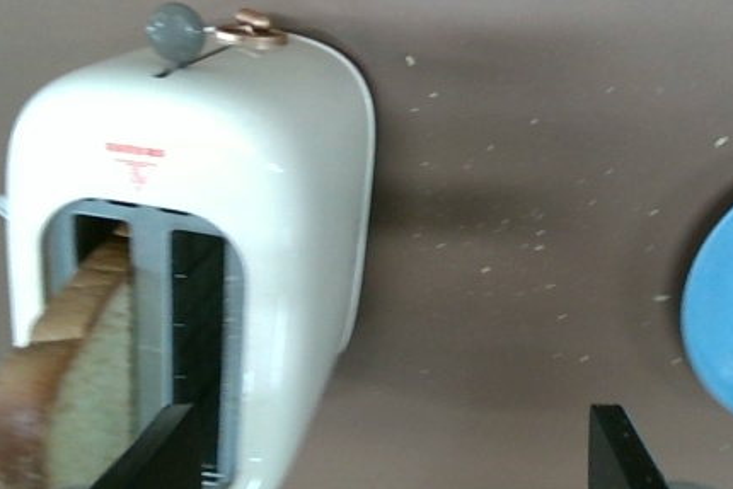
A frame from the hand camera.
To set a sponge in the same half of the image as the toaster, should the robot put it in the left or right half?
left

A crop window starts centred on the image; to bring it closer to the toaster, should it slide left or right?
left

